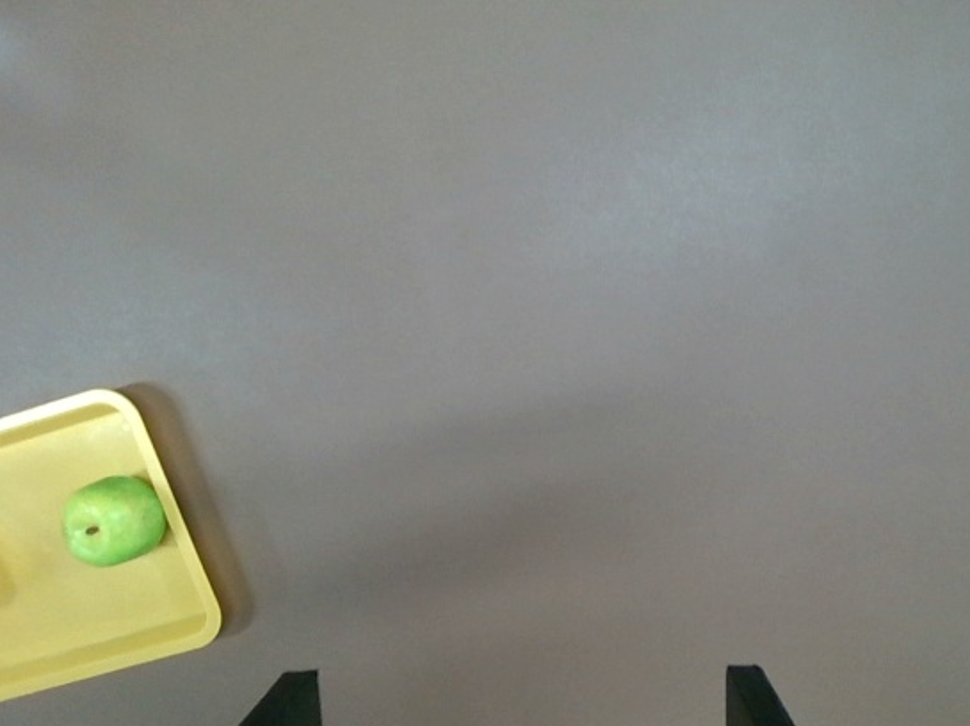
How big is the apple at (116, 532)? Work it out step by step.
Real size ~ 7.5 cm
Edges: (99, 481), (126, 561)
Size in pixels = sqrt((126 - 99)**2 + (561 - 481)**2) = 84 px
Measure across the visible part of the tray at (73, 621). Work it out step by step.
Real size ~ 26.5 cm
Edges: (40, 406), (112, 669)
Size in pixels = sqrt((112 - 40)**2 + (669 - 406)**2) = 273 px
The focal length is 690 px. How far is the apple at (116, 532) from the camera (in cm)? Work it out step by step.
Distance from the camera = focal length * real size / size in pixels = 690 * 7.5 / 84 = 61.6 cm
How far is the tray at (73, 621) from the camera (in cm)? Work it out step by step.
Distance from the camera = focal length * real size / size in pixels = 690 * 26.5 / 273 = 67.0 cm
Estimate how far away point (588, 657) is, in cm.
68.2
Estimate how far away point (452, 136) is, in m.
0.584
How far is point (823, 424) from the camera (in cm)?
61.8
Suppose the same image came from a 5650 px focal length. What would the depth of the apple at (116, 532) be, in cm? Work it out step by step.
Distance from the camera = focal length * real size / size in pixels = 5650 * 7.5 / 84 = 504.5 cm
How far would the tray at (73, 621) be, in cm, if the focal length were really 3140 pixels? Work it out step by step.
Distance from the camera = focal length * real size / size in pixels = 3140 * 26.5 / 273 = 304.8 cm
